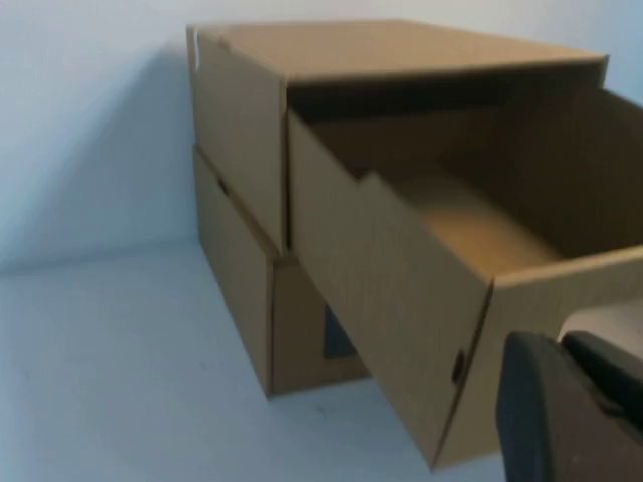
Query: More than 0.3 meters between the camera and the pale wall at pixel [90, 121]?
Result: yep
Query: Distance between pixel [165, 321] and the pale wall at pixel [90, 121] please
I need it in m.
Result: approx. 0.212 meters
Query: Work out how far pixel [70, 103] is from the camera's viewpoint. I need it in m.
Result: approx. 0.589 meters
